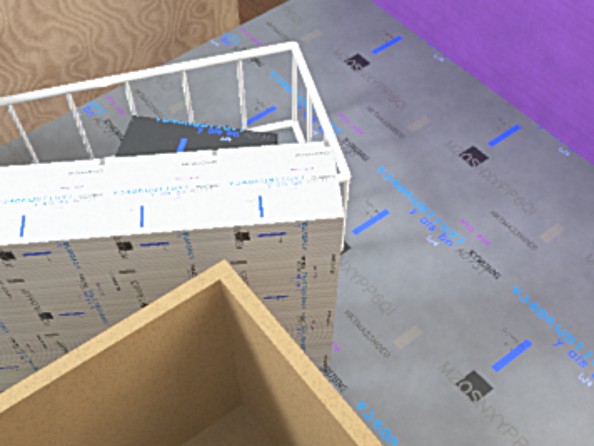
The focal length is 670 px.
quick check: pixel 317,328 or pixel 172,271 closer to cam?
Pixel 172,271
Estimate how far from the lens pixel 453,276 is. Give it in centimeters. Round it.
55 cm
Depth reading at the box seen at 64,253? Give it in centimeters. Round it.
36 cm
In terms of depth, which comes first from the camera: pixel 137,149 or pixel 102,136?
Pixel 137,149
how far away is pixel 222,431 from the camera in this shot
Give it in centimeters. Round it.
47 cm
What is the distance between the camera and pixel 157,349? Give it in centimeters. Round it.
36 cm
